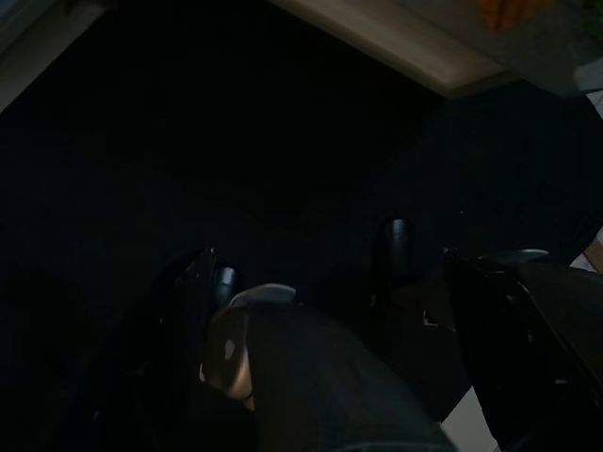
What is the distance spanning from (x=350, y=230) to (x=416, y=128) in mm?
242

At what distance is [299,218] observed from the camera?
2.399 ft

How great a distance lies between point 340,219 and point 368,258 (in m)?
0.098

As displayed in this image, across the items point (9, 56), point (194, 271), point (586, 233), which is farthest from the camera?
point (586, 233)

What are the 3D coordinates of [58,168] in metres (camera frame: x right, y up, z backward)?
(-0.428, 0.098, -0.660)

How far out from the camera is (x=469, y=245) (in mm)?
809

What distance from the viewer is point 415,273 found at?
789 millimetres

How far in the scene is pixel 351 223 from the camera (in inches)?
29.58

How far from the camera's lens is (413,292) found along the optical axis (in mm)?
648

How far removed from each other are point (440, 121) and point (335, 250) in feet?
1.092

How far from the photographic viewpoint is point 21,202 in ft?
2.137

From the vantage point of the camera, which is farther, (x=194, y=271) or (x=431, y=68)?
(x=431, y=68)

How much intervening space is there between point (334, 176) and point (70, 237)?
48.6cm

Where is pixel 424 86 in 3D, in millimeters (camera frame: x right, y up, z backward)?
(218, 255, -702)

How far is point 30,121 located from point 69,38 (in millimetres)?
156

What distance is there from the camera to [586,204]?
34.13 inches

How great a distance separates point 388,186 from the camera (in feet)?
2.490

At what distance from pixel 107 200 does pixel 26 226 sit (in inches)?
5.44

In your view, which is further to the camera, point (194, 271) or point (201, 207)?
point (201, 207)

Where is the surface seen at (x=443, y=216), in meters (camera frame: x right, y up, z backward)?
(0.284, 0.018, -0.790)

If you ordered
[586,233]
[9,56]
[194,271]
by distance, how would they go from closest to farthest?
[194,271], [9,56], [586,233]

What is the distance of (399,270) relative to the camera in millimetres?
734
